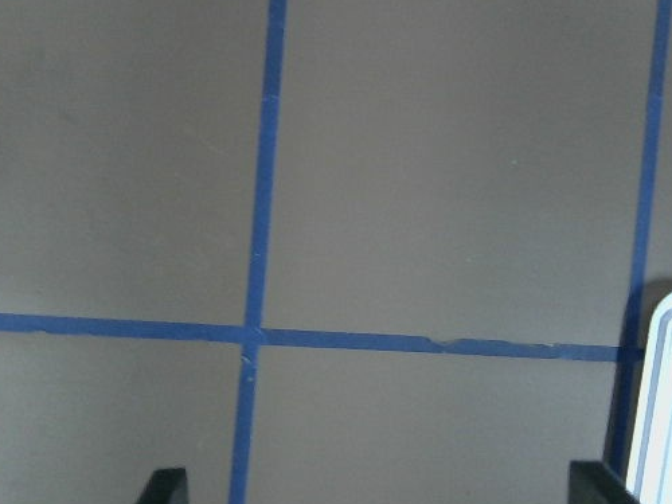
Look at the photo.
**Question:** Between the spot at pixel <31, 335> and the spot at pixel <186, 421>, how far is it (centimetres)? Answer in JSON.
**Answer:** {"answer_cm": 9.8}

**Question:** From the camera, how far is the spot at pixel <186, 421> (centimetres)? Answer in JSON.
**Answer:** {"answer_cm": 36.1}

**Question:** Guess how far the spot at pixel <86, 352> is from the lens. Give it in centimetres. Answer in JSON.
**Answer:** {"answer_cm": 34.9}

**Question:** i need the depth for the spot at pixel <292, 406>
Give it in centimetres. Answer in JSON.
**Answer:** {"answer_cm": 37.0}

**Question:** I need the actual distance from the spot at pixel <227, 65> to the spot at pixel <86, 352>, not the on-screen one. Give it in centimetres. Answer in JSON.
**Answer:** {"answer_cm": 17.9}

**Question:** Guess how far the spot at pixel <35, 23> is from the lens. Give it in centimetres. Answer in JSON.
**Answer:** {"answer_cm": 33.1}

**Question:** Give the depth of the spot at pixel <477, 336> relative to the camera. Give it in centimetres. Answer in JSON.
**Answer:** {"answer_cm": 38.5}

